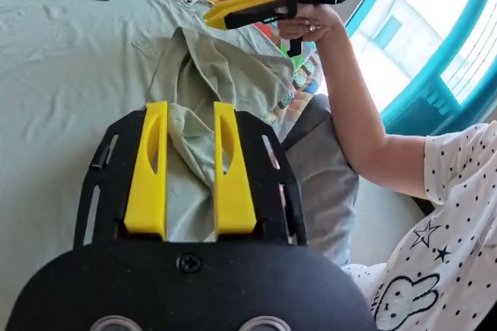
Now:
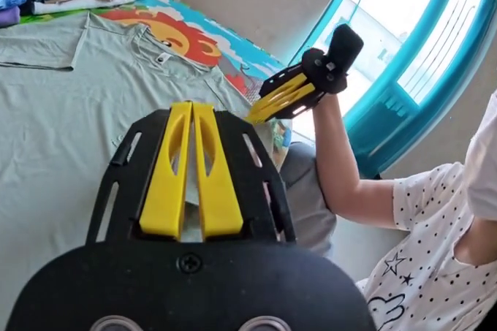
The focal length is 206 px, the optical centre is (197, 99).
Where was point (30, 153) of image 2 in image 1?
[58, 44]
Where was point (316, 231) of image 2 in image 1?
[333, 192]
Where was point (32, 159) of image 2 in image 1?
[59, 48]
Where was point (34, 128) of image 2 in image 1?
[67, 30]
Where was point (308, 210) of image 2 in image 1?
[322, 164]
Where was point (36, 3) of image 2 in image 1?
out of view
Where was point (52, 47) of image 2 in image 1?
out of view
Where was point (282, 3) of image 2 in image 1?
out of view
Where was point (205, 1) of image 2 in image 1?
out of view
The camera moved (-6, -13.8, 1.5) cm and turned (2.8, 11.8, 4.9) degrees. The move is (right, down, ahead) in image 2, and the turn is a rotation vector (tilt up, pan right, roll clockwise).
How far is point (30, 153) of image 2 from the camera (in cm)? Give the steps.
Same point in image 1: (58, 44)
Lens distortion: too large to triangulate
Depth: about 23.8 cm
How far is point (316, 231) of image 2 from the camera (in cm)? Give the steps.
Same point in image 1: (333, 192)
Lens distortion: too large to triangulate
Depth: about 41.3 cm
